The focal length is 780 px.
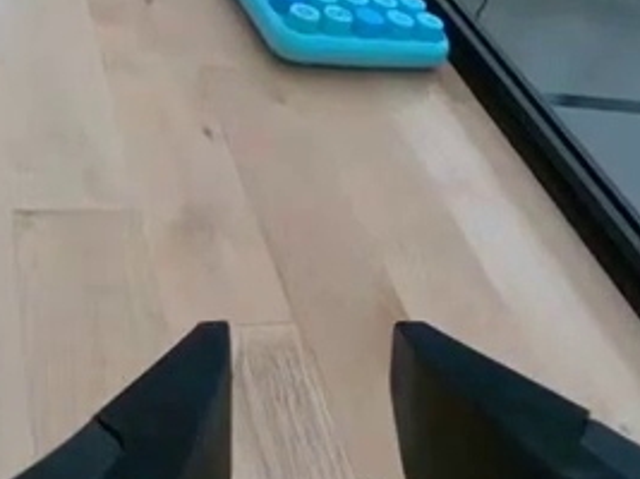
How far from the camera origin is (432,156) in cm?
38.2

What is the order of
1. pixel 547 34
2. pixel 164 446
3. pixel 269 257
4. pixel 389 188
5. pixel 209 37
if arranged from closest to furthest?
pixel 164 446 → pixel 269 257 → pixel 389 188 → pixel 209 37 → pixel 547 34

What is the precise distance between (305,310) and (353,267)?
0.110 feet

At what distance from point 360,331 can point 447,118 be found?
0.168 m

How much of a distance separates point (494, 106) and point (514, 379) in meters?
0.355

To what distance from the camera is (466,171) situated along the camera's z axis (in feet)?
1.256

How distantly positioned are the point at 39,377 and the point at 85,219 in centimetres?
7.0

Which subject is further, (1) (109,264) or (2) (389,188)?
(2) (389,188)

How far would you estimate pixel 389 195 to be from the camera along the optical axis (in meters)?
0.348

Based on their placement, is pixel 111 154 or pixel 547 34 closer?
pixel 111 154

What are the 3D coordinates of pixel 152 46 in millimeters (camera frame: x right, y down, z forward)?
(-82, -94, 371)

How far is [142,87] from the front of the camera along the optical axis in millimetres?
345

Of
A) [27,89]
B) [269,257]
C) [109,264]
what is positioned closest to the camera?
[109,264]

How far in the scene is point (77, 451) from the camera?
66 millimetres

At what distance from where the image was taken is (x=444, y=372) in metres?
0.089

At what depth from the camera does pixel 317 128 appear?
0.366 m

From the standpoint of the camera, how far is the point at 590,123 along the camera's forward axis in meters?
2.340

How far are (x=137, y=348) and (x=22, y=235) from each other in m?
0.059

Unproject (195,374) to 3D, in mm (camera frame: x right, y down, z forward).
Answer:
(-14, 15, 85)

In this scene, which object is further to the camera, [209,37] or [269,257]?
[209,37]

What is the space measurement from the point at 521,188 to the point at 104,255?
21.3 cm

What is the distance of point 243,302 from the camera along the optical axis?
27.4 cm

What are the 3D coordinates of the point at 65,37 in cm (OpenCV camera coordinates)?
(-12.0, -9.5, 35.3)
